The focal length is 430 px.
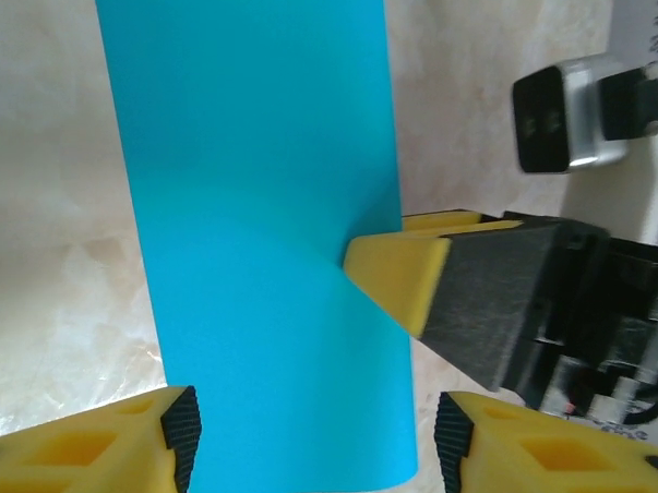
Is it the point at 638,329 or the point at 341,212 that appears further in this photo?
the point at 341,212

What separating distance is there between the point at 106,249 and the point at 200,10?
0.265ft

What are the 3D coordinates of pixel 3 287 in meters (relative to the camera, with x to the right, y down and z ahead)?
(-0.084, 0.011, 0.107)

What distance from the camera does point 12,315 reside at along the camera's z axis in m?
0.109

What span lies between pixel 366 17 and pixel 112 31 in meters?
0.091

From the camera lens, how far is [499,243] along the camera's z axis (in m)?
0.139

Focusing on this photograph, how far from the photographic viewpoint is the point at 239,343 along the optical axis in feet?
0.520

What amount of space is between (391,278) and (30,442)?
111mm

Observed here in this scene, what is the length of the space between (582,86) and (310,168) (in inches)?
4.08

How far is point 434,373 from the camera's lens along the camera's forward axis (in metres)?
0.308

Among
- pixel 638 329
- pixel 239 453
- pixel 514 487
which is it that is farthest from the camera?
pixel 239 453

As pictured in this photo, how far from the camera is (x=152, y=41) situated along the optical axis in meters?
0.127

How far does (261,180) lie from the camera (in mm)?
153

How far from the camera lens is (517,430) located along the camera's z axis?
0.072m

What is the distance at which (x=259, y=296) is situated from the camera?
15.9cm

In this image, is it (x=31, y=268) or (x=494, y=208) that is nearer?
(x=31, y=268)

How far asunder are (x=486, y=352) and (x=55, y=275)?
135 millimetres

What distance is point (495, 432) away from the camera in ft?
0.233

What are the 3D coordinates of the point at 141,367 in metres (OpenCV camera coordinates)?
(-0.062, 0.040, 0.138)

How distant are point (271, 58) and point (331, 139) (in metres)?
0.035

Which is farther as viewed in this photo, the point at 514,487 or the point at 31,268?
the point at 31,268

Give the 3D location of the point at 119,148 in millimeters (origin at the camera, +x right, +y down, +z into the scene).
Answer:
(-62, -29, 125)

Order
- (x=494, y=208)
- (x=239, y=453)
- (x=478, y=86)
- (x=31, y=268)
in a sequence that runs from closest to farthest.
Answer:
(x=31, y=268)
(x=239, y=453)
(x=478, y=86)
(x=494, y=208)
